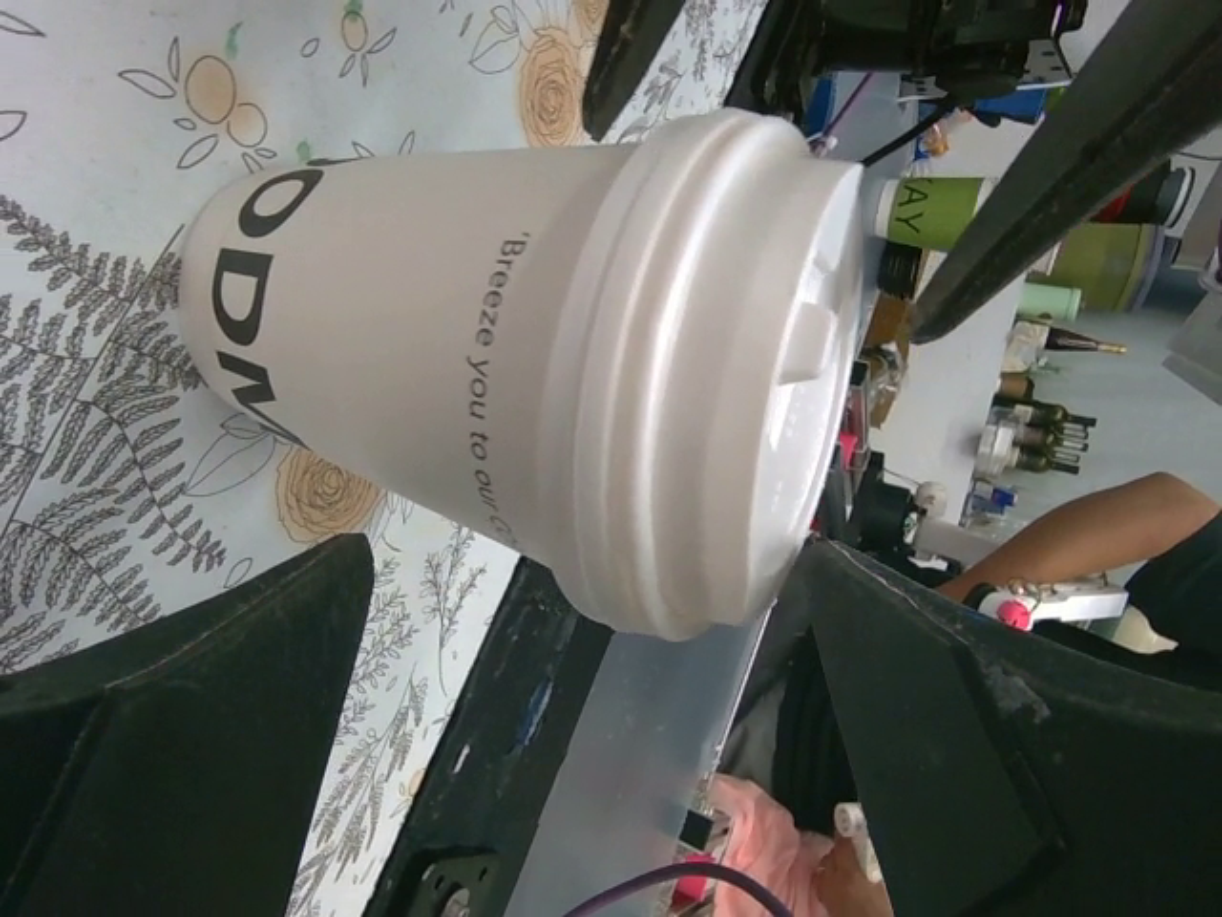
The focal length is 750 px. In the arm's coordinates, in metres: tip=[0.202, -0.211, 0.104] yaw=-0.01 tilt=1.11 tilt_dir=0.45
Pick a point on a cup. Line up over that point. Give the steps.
Cup: pixel (583, 348)
Where the gripper would land: (276, 457)
Gap right in the image ≈ -0.029 m, after correcting for the viewing angle (in raw pixels, the point is right of the landing spot)
Gap up in the image ≈ 0.053 m
Image right, in the arm's axes = (cos(yaw), sin(yaw)) = (cos(-0.01), sin(-0.01)) = (1.000, -0.010)
Image up, in the arm's axes = (-sin(yaw), cos(yaw)) = (0.010, 1.000)
Move = gap right · image right + gap up · image up = -0.029 · (1.000, -0.010) + 0.053 · (0.010, 1.000) = (-0.028, 0.053) m
Target = tip + move = (0.202, -0.211) + (-0.028, 0.053) = (0.174, -0.158) m
Distance to move = √((-0.028)² + 0.053²) = 0.060 m
Lined up before moving (within 0.02 m)? 0.060 ≥ 0.02, so no
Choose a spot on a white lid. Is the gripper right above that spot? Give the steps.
White lid: pixel (722, 277)
Where the gripper would land: (276, 457)
Gap right in the image ≈ -0.020 m, after correcting for the viewing angle (in raw pixels, the point is right of the landing spot)
Gap up in the image ≈ 0.062 m
Image right, in the arm's axes = (cos(yaw), sin(yaw)) = (cos(-0.01), sin(-0.01)) = (1.000, -0.010)
Image up, in the arm's axes = (-sin(yaw), cos(yaw)) = (0.010, 1.000)
Move = gap right · image right + gap up · image up = -0.020 · (1.000, -0.010) + 0.062 · (0.010, 1.000) = (-0.019, 0.062) m
Target = tip + move = (0.202, -0.211) + (-0.019, 0.062) = (0.183, -0.149) m
Distance to move = √((-0.019)² + 0.062²) = 0.065 m
Lined up (within 0.02 m)? 0.065 ≥ 0.02, so no
